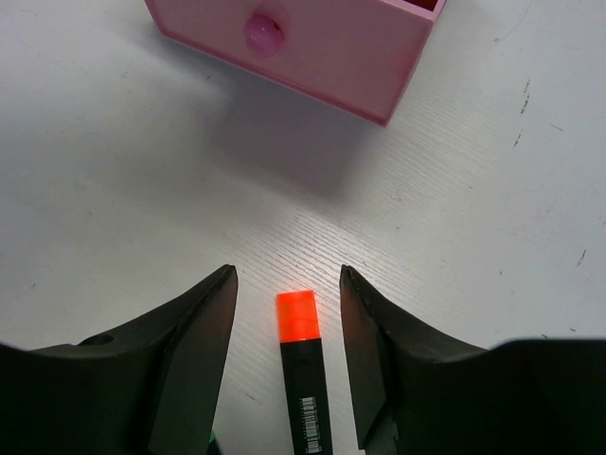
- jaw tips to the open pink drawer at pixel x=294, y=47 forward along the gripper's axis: 11 cm
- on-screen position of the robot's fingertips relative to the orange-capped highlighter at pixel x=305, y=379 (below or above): above
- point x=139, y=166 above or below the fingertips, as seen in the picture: above
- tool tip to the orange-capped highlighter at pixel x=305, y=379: 11 cm
